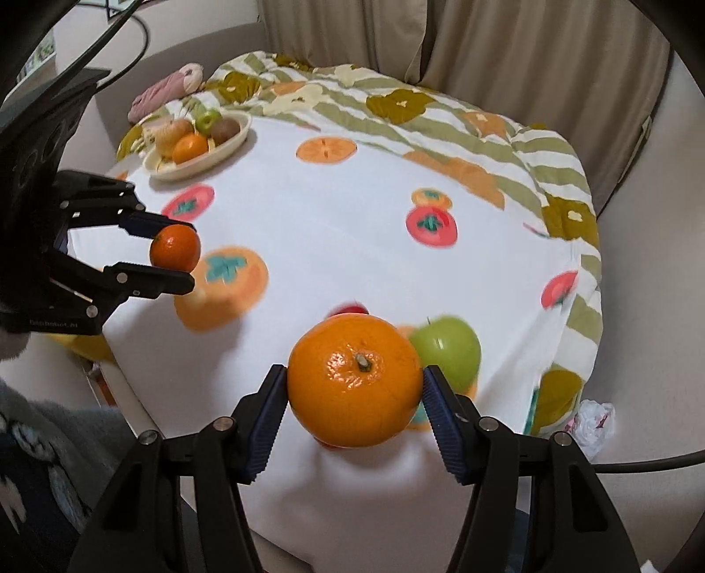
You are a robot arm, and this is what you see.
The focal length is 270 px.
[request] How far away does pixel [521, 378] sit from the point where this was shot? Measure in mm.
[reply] It's roughly 142 millimetres from the lens.
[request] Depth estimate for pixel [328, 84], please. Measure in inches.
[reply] Depth: 33.2 inches.
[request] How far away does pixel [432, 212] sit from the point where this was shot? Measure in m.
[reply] Estimated at 0.274 metres.
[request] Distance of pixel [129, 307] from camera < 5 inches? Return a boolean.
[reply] false
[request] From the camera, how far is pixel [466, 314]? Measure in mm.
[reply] Around 216 millimetres.
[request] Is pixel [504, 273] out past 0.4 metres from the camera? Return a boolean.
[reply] false
